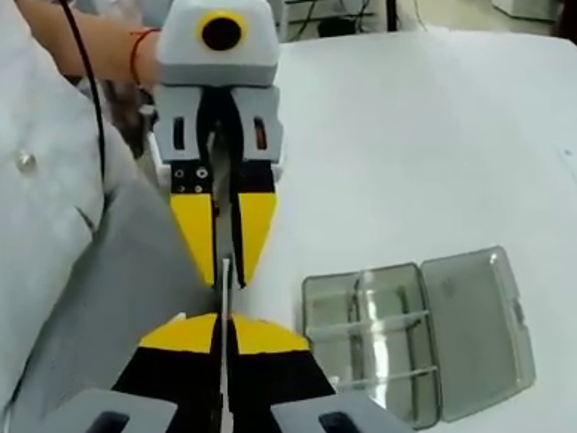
Please tell me the depth of point (45, 210) as seen from the camera. -> 16.0 centimetres
Of point (60, 371) and point (446, 314), which sits deeper in the scene? -> point (446, 314)
Estimate the camera's range to point (86, 354). -> 20.2 centimetres
How much farther from the camera is point (478, 128) than point (168, 265)? -> 15.4 centimetres
Find the distance between point (414, 281) and the camera. -> 29.4 centimetres
How far are point (478, 128) and point (414, 281) from each other? -> 32.4 centimetres
